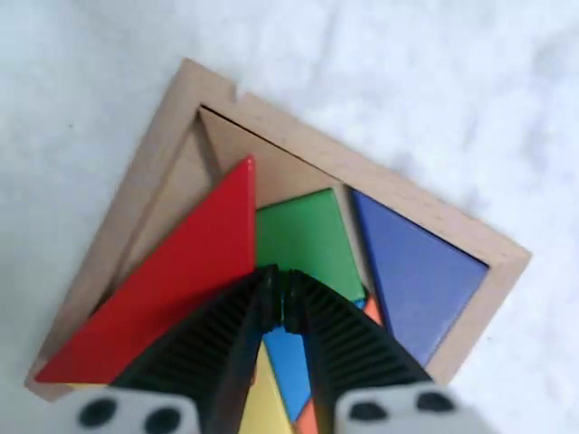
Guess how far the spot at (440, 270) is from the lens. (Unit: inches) 4.9
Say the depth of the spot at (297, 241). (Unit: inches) 4.9
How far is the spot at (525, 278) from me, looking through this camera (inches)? 5.2
